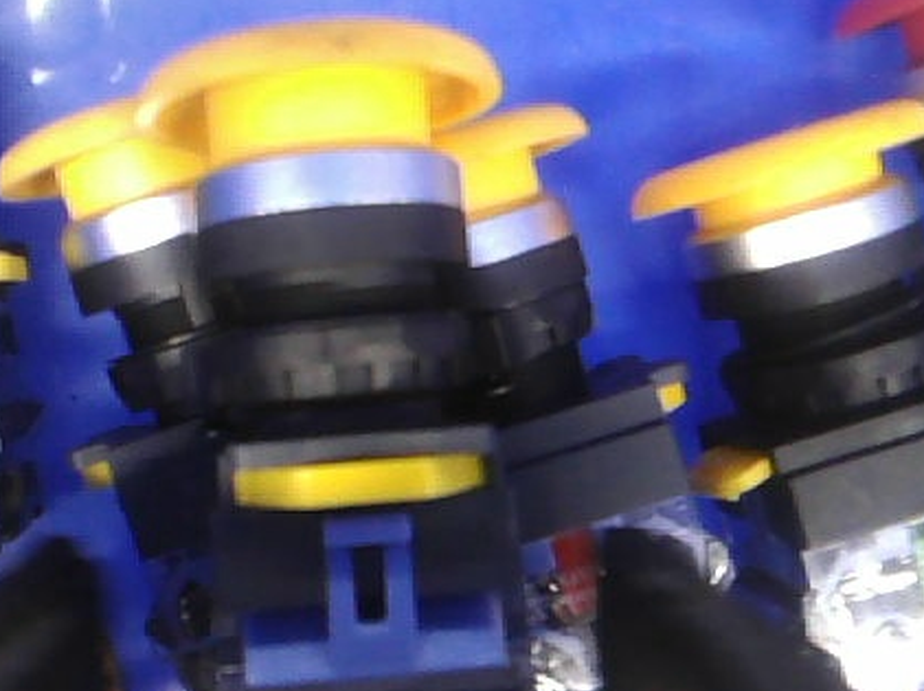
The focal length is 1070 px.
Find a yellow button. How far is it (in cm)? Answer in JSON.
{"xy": [499, 145], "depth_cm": 13.1}
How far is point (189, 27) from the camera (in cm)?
16.4
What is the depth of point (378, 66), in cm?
10.5
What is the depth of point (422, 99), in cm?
11.0
